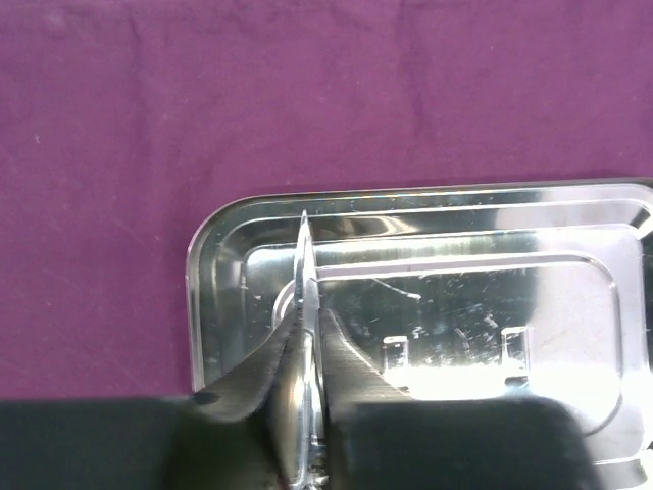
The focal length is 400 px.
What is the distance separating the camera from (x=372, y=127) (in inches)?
7.40

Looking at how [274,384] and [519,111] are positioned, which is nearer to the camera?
[274,384]

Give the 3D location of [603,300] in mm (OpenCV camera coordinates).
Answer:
(134, 26, 195)

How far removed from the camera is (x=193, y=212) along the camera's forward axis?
18.3 cm

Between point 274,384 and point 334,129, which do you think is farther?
point 334,129

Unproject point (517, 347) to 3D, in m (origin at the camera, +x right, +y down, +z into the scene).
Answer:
(0.090, 0.048, 0.193)

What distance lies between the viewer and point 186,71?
0.183 metres

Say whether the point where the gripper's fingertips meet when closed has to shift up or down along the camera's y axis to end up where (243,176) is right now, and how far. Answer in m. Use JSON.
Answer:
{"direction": "up", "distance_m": 0.058}

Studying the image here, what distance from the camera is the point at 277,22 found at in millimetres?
185

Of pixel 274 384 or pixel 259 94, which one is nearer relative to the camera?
pixel 274 384

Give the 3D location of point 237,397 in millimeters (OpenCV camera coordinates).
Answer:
(-17, 27, 72)

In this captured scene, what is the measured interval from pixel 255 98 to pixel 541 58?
0.462ft

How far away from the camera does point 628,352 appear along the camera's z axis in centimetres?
19.6

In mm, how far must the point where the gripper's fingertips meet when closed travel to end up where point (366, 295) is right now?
46

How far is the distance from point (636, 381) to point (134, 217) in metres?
0.255

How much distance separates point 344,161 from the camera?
18.7 centimetres

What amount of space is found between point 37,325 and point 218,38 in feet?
0.512

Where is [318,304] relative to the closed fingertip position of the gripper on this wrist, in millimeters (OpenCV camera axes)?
(2, 2, 35)

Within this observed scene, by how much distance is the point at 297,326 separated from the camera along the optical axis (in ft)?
0.406

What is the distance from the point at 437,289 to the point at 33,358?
0.189 metres

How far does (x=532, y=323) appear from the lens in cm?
19.3

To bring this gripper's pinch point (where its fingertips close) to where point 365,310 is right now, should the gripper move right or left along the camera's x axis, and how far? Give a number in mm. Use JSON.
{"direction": "right", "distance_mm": 24}

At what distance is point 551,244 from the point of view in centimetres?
19.3

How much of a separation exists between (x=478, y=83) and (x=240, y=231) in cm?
13.4

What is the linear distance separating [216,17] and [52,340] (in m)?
0.167
